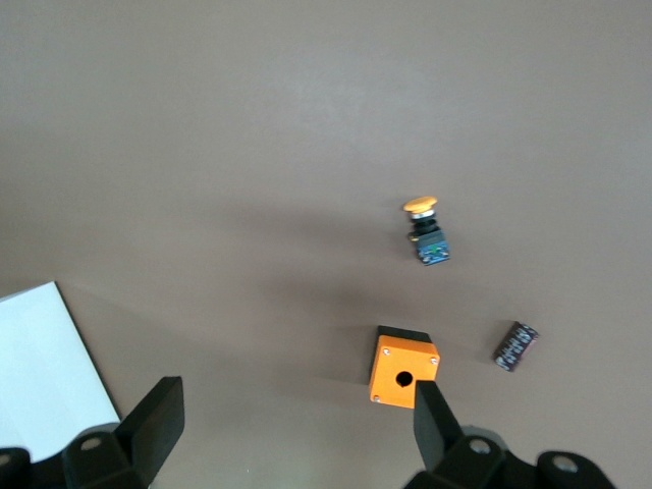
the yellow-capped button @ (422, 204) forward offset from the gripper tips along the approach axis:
31.7 centimetres.
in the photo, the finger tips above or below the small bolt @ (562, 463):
Above.
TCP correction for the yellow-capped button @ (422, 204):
12.6 centimetres right and 7.3 centimetres up.
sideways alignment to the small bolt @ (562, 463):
6.8 centimetres right.
